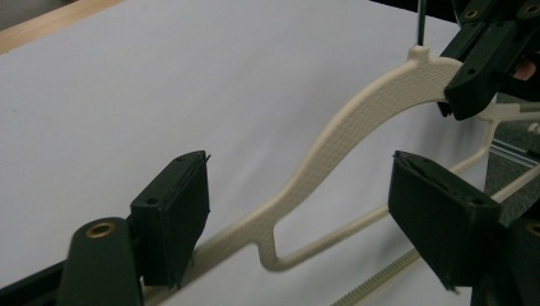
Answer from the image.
From where this photo was taken, how far away is the spot at (288, 227)?

203mm

From where this photo was taken, how far away is the spot at (380, 217)?

196mm

From where this photo was taken, how far away is the spot at (475, 110)?

132mm

From where this photo was taken, how far away is the spot at (426, 92)?

124mm

From where this photo was taken, how far away is the spot at (222, 36)?

357mm

From where this photo was taken, how far away is the spot at (427, 92)?

124mm

Judging from the image, how far is the spot at (475, 110) from the spot at (3, 133)?

353mm

